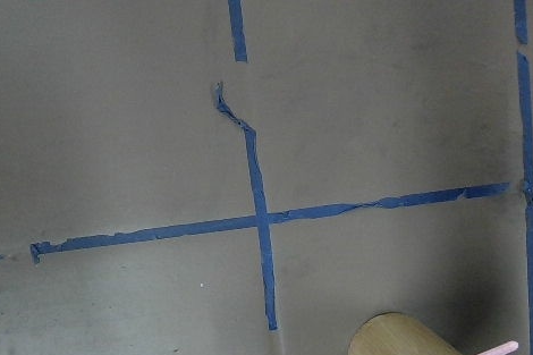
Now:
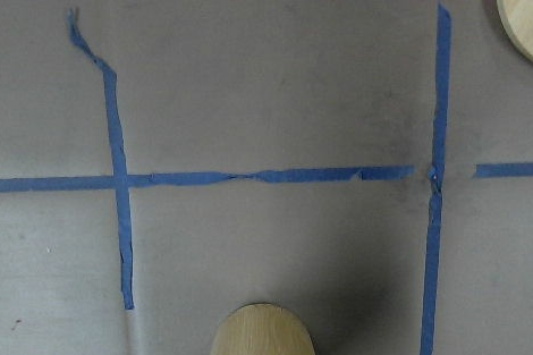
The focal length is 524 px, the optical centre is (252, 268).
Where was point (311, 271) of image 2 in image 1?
[429, 281]
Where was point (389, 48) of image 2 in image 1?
[480, 89]
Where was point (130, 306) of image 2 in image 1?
[274, 327]
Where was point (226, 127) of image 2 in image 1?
[349, 166]
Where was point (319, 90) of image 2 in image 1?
[425, 128]
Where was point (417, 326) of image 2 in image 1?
[526, 320]
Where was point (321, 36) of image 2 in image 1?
[424, 85]
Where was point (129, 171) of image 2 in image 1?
[269, 210]
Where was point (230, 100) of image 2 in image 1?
[352, 143]
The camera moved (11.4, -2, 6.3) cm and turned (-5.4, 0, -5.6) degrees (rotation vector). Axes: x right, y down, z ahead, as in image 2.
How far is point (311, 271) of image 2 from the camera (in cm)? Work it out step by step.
Same point in image 1: (429, 281)
Lens distortion: small
Corrected for the turn = (429, 281) rotated by (5.4, 0, 5.6) degrees = (429, 249)
Parallax in x = 429 - 311 = 118 px
Pixels from centre = 429 - 252 = 177 px
Depth = (focal length * move right - pixels from centre * move ahead) / parallax = (524 * 11.4 - 177 * 6.3) / 118 = (5973.6 - 1115.1) / 118 = 4858.5 / 118 = 41.2 cm
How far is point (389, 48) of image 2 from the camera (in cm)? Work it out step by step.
Same point in image 1: (480, 89)
Lens distortion: small
Corrected for the turn = (480, 89) rotated by (5.4, 0, 5.6) degrees = (508, 56)
Parallax in x = 508 - 389 = 119 px
Pixels from centre = 508 - 252 = 256 px
Depth = (focal length * move right - pixels from centre * move ahead) / parallax = (524 * 11.4 - 256 * 6.3) / 119 = (5973.6 - 1612.8) / 119 = 4360.8 / 119 = 36.6 cm
